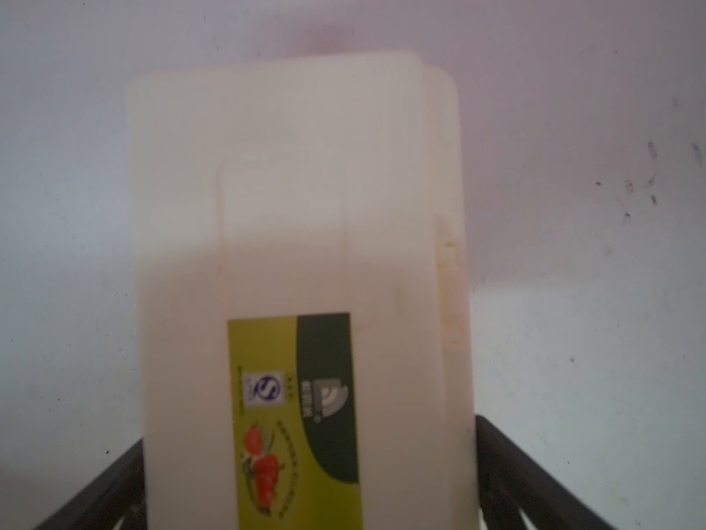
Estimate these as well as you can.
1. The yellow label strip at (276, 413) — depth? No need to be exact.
0.06 m
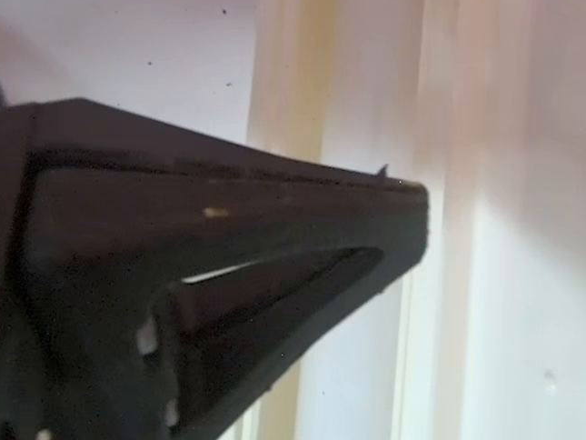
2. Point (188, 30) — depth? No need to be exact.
0.37 m
